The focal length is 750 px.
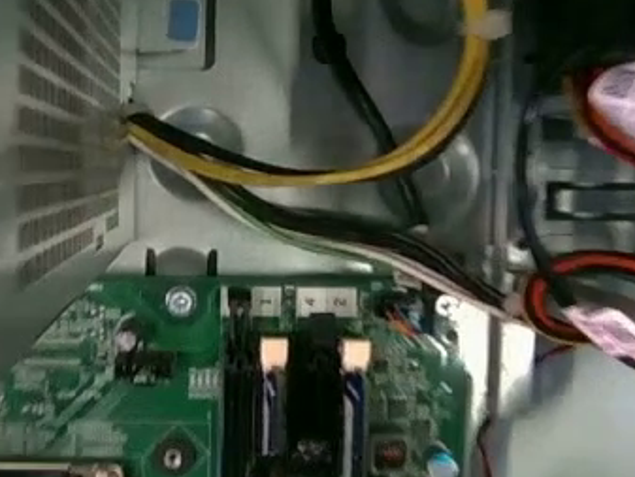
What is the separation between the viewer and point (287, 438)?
0.200 m

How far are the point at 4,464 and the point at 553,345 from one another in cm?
16.1

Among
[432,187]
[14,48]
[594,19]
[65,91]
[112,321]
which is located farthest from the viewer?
[432,187]

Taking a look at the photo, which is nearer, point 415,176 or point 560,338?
point 560,338

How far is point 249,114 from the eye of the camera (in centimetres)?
21.1

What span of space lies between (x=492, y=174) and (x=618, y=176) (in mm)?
36

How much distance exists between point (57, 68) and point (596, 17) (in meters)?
0.133

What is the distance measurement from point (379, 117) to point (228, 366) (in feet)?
0.265

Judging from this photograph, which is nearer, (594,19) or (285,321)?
(594,19)

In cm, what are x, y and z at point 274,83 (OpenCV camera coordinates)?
(-1.2, -4.4, 21.1)

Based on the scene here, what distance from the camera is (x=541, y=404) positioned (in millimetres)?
236

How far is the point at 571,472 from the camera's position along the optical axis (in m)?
0.240

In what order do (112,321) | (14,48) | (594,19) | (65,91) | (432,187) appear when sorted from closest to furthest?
(14,48) < (65,91) < (594,19) < (112,321) < (432,187)

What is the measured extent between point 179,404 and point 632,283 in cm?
11.7

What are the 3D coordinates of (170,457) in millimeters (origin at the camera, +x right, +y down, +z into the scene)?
(-40, 60, 205)

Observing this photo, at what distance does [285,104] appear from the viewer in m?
0.212

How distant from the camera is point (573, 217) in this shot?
0.220 metres

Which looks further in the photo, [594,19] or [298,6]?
[298,6]

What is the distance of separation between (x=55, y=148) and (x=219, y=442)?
0.130 metres

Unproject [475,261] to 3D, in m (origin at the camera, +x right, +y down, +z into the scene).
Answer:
(0.045, 0.006, 0.222)

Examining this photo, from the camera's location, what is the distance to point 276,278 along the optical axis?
0.209 meters

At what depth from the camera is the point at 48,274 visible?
0.298 feet

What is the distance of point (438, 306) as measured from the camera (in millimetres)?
211
